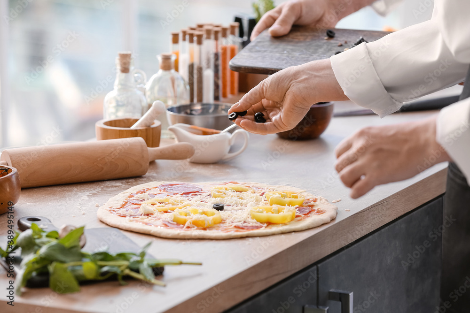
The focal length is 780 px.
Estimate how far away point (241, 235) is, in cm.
97.8
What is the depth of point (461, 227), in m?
0.994
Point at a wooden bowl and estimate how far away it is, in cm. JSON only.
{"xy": [127, 132], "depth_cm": 123.4}
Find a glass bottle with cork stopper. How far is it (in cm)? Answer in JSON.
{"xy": [167, 88], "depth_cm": 143.0}
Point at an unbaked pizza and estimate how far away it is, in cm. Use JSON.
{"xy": [214, 209], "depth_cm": 102.8}
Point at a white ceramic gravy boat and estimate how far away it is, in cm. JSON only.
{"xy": [208, 142], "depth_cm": 124.9}
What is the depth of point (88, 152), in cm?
114.6
